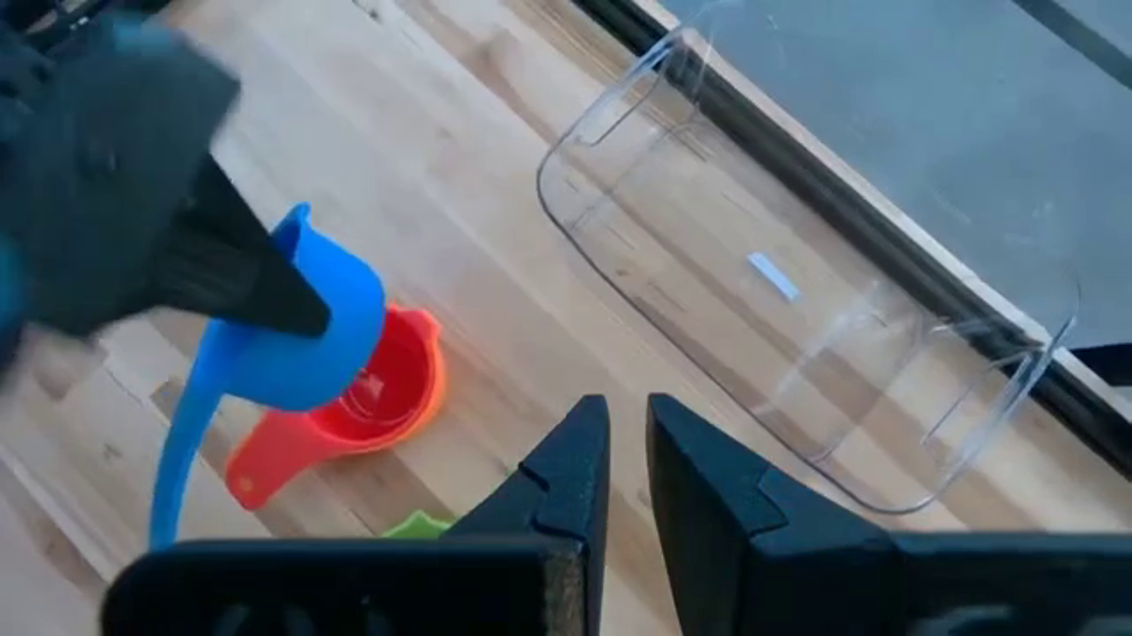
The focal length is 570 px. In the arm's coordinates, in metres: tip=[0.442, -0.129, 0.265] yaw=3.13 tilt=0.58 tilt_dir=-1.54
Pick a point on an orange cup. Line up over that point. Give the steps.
Orange cup: at (386, 405)
Spot straight below the gripper: (602, 439)
Offset right in the picture: about -0.135 m
Offset up in the picture: about 0.018 m
Picture right, in the arm's axes = (cos(yaw), sin(yaw)) = (cos(3.13), sin(3.13)) = (-1.000, 0.012)
Picture up, in the arm's axes = (-sin(yaw), cos(yaw)) = (-0.012, -1.000)
Move = offset right * picture right + offset up * picture up = -0.135 * (-1.000, 0.012) + 0.018 * (-0.012, -1.000) = (0.135, -0.020) m
Goal = tip + move = (0.442, -0.129) + (0.135, -0.020) = (0.577, -0.149) m
Length of the move = sqrt(0.135^2 + (-0.020)^2) = 0.136 m
Lined up already (within 0.02 m)? 0.136 >= 0.02, so no
